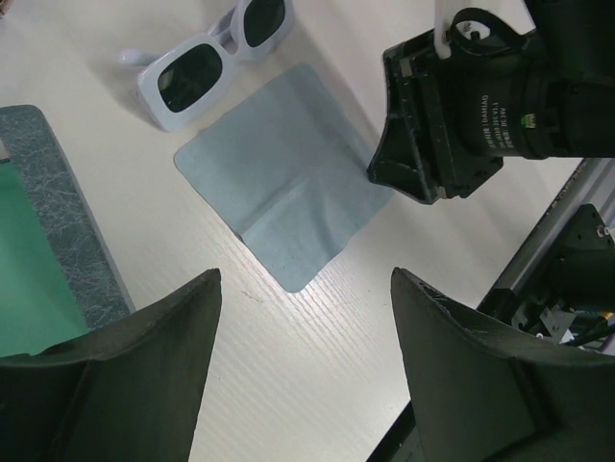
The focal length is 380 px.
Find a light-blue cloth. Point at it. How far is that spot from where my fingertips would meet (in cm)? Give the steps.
Where the fingertips would meet: at (306, 279), depth: about 14.9 cm
Light-blue cloth: at (279, 166), depth: about 28.4 cm
Forward = object depth - fingertip depth = 28.4 - 14.9 = 13.5 cm
Right of the fingertips: about -2.2 cm
Down from the fingertips: about -6.9 cm
Total distance = sqrt(forward^2 + right^2 + down^2) = sqrt(13.5^2 + (-2.2)^2 + (-6.9)^2) = 15.3 cm
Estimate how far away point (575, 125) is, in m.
0.169
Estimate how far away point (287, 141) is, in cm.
29.0
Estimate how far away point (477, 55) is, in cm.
19.6
